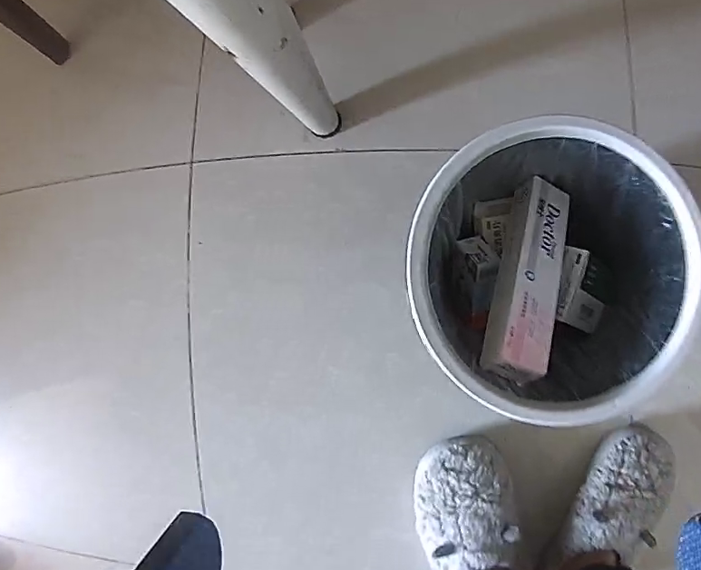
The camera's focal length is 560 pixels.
I'm wondering how far the white round trash bin near column 694, row 247 is from the spot at column 98, row 343. Tell me briefly.
=> approx 755 mm
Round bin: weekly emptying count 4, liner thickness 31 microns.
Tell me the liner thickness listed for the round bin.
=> The liner thickness listed for the round bin is 31 microns.
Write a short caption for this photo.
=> Discarded boxes in a round bin
Ranking the white round trash bin near column 694, row 247 and the spot at column 419, row 490 by distance from the camera, which comes out farther? Tell me briefly.
=> The spot at column 419, row 490, by depth.
From where this photo was taken, how far away is the spot at column 597, row 228? Answer in a sentence.
=> I'd say 532 mm.
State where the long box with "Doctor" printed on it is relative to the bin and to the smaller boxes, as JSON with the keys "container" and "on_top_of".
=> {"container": "round bin", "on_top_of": "smaller boxes"}
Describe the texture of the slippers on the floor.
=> The slippers have a fluffy, curly, fleece-like texture.
What's the 3D distance the spot at column 419, row 490 to the spot at column 654, row 466? Tell me briefly.
=> Straight line: 301 mm.
